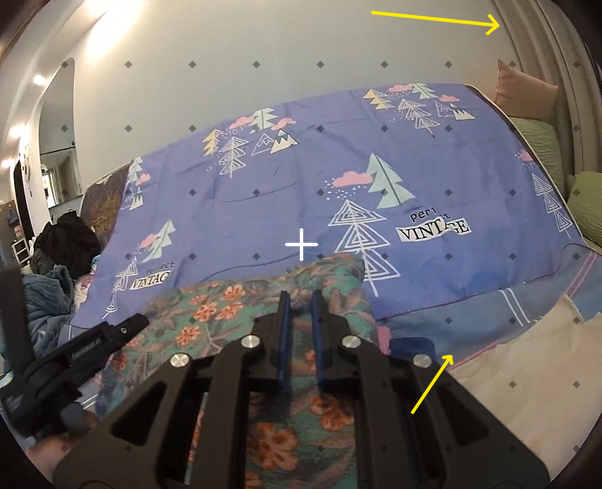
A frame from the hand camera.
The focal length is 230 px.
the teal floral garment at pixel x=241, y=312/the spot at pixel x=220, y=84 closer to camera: the teal floral garment at pixel x=241, y=312
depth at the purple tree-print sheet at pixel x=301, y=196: 0.49 meters
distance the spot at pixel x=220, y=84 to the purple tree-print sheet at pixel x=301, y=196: 0.67 meters
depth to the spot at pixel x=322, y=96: 0.70 meters
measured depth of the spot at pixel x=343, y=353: 0.07 meters
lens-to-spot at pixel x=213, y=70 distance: 0.71 meters
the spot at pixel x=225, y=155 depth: 0.67 meters
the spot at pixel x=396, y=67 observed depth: 0.65 meters
